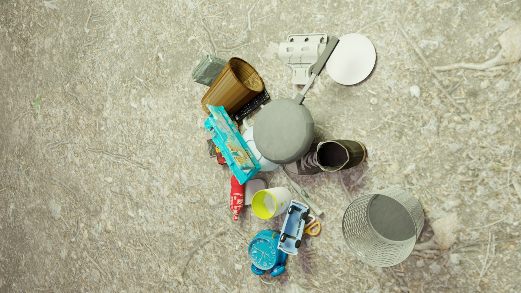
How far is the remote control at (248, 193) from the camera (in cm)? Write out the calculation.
Edge pixels: (226, 193), (267, 187)
True size across the line of sight ≈ 13.0 cm
Size in pixels = √((267 − 226)² + (193 − 187)²) = 41 px
Focal length ≈ 370 px
Depth = focal length × true size / size in pixels = 370 × 13.0 / 41 = 117.3 cm
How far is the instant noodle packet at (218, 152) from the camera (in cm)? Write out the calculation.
Edge pixels: (235, 121), (218, 163)
True size across the line of sight ≈ 14.5 cm
Size in pixels = √((235 − 218)² + (163 − 121)²) = 45 px
Depth = focal length × true size / size in pixels = 370 × 14.5 / 45 = 119.2 cm
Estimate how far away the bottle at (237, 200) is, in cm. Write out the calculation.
Edge pixels: (234, 176), (234, 220)
True size across the line of sight ≈ 13.9 cm
Size in pixels = 220 − 176 = 44 px
Depth = focal length × true size / size in pixels = 370 × 13.9 / 44 = 116.9 cm
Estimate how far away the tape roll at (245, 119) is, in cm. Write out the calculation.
Edge pixels: (261, 104), (245, 129)
True size across the line of sight ≈ 9.2 cm
Size in pixels = √((261 − 245)² + (129 − 104)²) = 30 px
Depth = focal length × true size / size in pixels = 370 × 9.2 / 30 = 113.5 cm
